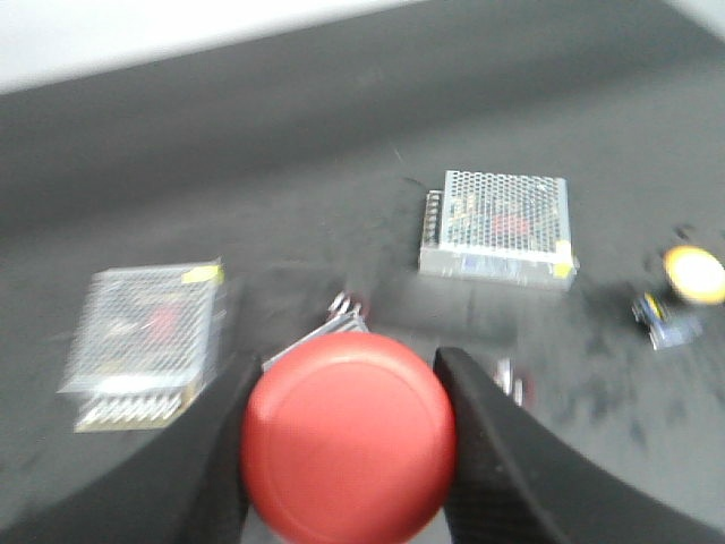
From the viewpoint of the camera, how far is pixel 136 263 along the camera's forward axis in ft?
1.776

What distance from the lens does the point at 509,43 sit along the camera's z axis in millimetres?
772

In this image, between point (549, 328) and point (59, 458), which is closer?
point (59, 458)

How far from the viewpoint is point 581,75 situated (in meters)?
0.712

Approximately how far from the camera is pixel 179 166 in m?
0.637

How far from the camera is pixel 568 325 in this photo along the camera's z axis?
46.8 cm

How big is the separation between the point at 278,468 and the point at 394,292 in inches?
16.07

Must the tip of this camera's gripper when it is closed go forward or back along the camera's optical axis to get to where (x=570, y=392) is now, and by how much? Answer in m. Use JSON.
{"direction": "forward", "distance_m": 0.308}

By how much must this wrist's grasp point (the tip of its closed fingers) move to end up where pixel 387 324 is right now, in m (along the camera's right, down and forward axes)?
(0.031, 0.036, 0.357)

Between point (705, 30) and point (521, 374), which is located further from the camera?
point (705, 30)

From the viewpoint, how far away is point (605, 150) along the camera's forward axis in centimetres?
61.4

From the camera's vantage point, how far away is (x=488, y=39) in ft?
2.566

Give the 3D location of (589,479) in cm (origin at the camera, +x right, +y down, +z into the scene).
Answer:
(3.1, 3.0, 7.3)

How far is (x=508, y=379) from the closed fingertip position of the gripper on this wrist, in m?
0.289

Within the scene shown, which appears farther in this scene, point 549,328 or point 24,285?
point 24,285

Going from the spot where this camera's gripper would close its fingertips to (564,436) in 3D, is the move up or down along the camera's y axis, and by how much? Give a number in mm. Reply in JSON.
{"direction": "down", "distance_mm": 106}

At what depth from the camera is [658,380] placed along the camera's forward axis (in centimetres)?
43.2

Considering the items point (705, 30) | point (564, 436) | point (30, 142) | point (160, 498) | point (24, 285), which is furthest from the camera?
point (705, 30)

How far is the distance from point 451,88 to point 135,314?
0.469 metres

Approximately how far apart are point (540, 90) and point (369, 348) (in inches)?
26.39

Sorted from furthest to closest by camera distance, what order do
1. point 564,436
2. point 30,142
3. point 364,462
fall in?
1. point 30,142
2. point 564,436
3. point 364,462

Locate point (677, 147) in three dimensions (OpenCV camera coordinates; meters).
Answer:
(0.353, -0.108, 0.611)

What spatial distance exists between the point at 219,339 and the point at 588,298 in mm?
317

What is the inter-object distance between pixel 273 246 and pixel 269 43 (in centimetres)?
39.1

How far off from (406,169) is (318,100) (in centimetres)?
17.2

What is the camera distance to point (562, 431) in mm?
409

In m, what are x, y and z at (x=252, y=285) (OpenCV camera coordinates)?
(-0.091, 0.035, 0.515)
